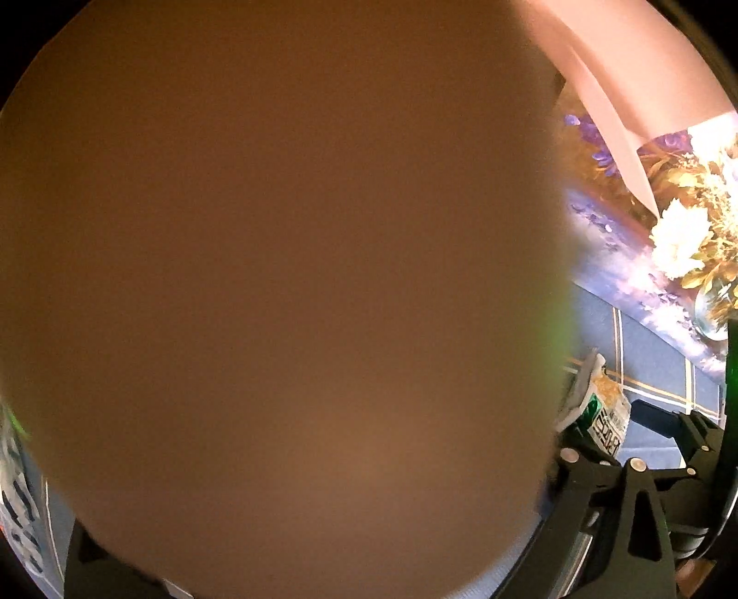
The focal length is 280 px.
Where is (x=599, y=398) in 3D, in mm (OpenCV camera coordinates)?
(144, 51, 126)

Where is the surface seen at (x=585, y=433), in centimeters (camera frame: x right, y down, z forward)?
(13.2, 7.1, 12.3)

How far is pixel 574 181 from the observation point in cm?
12.4

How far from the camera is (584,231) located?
14.7 cm

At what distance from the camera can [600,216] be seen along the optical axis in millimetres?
132

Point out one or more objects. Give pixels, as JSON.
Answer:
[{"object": "blurred pink-brown petal", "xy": [277, 277]}]

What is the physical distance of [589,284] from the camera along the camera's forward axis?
18.0 cm

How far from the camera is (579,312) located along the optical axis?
7.01 inches

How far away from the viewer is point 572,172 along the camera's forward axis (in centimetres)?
12.0

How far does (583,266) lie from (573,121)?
0.11 meters

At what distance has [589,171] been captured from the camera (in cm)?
11.3

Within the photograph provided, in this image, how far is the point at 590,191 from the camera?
123mm
